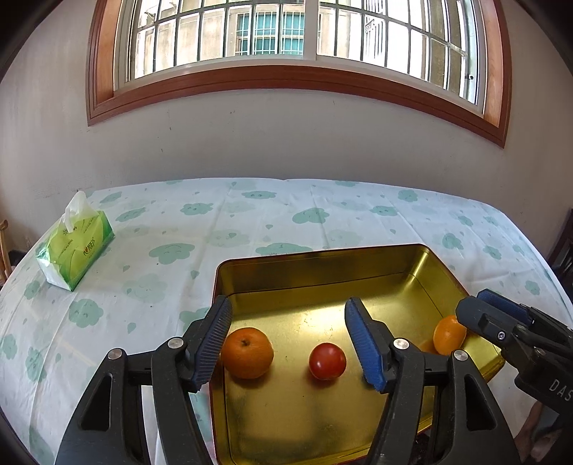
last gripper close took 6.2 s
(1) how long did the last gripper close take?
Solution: 6.2 s
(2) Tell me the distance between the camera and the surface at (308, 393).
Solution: 0.145 meters
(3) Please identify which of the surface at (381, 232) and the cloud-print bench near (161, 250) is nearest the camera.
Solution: The cloud-print bench near (161, 250)
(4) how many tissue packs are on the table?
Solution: There's one tissue pack.
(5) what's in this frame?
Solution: A black gripper is held over a gold-coloured bin with some round fruit in it, on a white table with a green cloud-like print, with a tissue pack to the left and a barred window behind.
